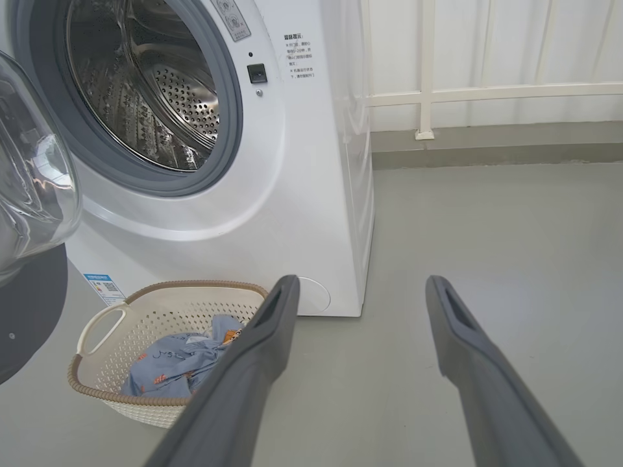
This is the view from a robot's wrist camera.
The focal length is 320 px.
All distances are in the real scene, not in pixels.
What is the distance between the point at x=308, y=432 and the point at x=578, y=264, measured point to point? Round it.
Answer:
~25 in
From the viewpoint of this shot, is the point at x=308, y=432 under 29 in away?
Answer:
yes
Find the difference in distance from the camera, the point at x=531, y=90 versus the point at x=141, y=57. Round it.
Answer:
The point at x=531, y=90 is farther by 11 in.
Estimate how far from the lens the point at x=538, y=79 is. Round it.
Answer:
39 in from the camera.
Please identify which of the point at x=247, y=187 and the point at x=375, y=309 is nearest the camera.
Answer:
Looks like the point at x=247, y=187.
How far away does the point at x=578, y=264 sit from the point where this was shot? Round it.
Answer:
25 in, roughly.
